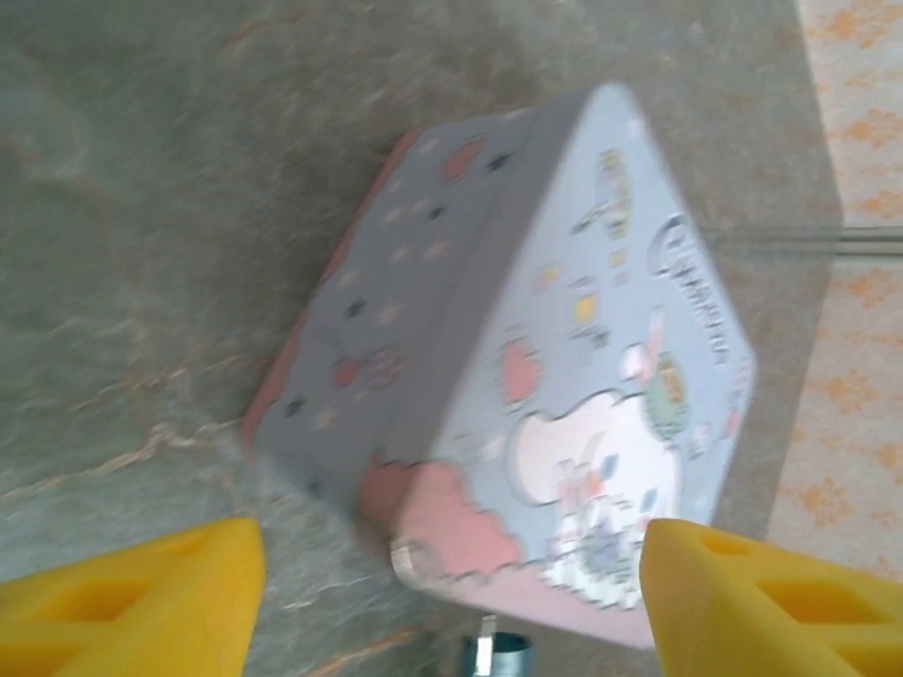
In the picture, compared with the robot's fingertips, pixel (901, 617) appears lower.
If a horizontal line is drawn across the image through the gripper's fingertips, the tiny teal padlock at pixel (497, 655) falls below it.
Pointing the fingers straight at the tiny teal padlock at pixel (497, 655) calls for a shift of 1 inch right and 6 inches down.
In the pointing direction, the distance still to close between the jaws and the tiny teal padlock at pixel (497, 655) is 4 inches.
